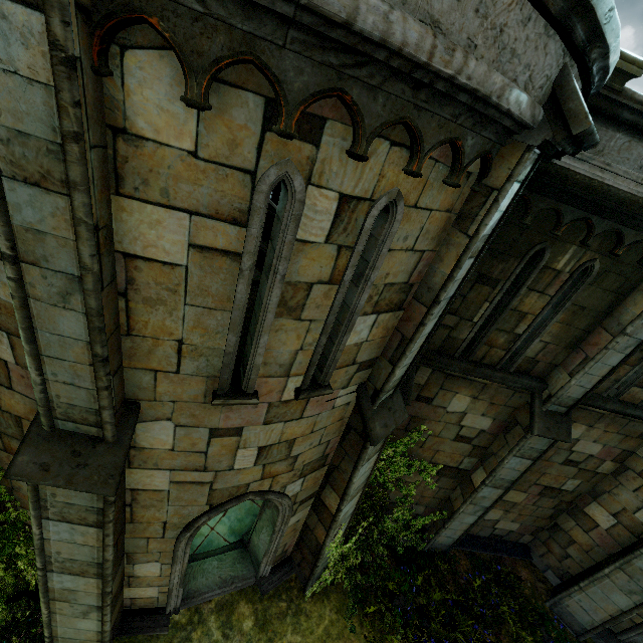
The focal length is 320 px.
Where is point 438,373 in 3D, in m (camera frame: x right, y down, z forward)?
(2.44, 1.08, 6.69)

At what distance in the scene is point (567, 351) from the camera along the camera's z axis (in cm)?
641

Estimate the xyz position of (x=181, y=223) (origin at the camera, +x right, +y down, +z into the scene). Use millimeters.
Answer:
(-1094, -765, 2510)

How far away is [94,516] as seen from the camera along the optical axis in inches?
148

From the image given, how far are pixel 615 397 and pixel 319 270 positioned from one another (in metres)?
7.94

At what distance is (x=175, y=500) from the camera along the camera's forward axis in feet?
15.3

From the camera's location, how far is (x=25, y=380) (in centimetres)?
353

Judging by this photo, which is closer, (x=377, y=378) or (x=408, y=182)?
(x=408, y=182)

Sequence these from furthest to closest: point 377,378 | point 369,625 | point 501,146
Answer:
point 369,625, point 377,378, point 501,146

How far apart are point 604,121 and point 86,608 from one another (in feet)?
32.3

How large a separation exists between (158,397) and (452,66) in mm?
3954

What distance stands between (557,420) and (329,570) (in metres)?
5.76

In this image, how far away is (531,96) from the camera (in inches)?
105

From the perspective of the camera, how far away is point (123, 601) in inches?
238

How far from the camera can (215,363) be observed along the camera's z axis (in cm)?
339

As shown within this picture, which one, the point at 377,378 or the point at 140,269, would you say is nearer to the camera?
the point at 140,269

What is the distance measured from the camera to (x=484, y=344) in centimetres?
634

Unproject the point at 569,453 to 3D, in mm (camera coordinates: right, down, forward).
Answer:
(6138, 3275, 7969)

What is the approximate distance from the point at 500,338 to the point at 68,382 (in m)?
6.69

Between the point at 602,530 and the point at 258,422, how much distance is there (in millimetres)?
10235

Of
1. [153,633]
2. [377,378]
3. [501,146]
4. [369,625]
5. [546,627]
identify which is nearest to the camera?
[501,146]

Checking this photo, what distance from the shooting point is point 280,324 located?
3299 mm

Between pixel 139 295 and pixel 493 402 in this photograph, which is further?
pixel 493 402
